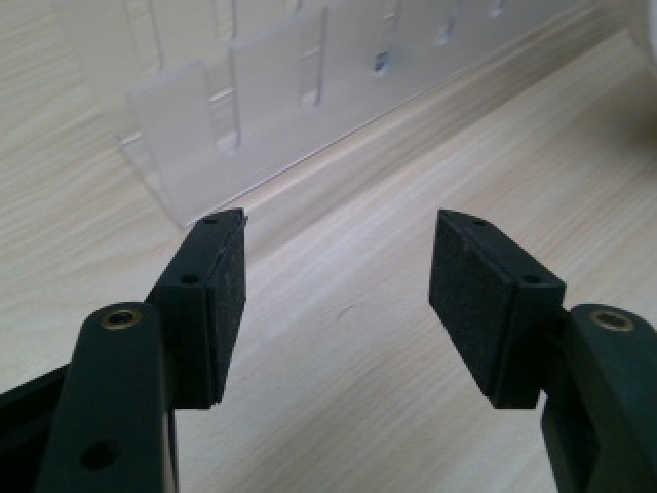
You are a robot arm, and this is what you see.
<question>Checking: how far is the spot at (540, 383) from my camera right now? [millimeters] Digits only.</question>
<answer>83</answer>
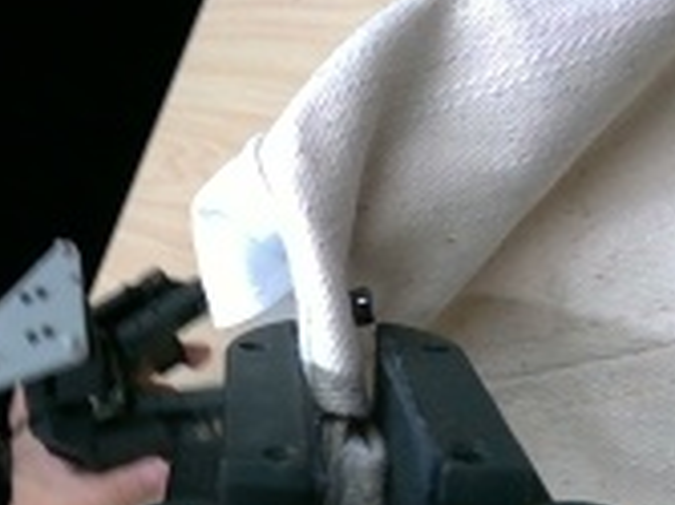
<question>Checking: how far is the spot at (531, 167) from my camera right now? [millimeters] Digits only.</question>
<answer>142</answer>
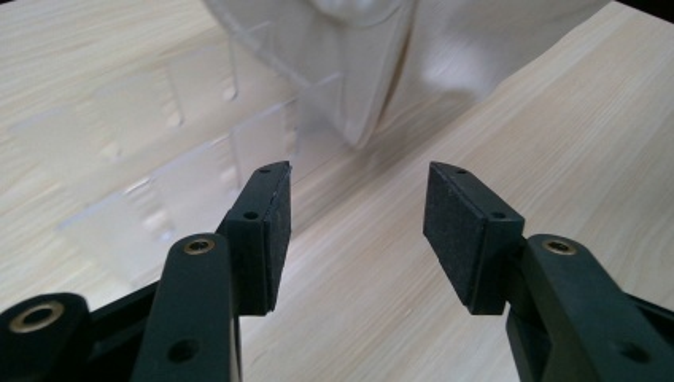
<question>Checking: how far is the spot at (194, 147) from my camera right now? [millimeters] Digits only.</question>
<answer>230</answer>
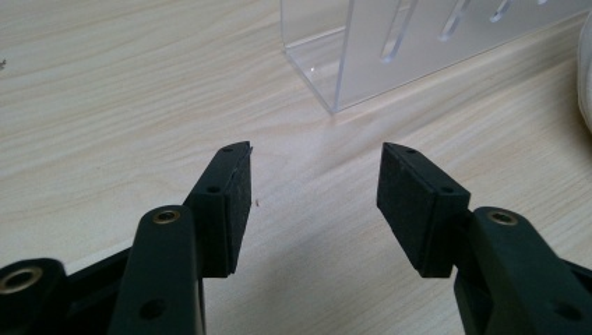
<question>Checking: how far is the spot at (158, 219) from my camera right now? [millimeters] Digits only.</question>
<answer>71</answer>
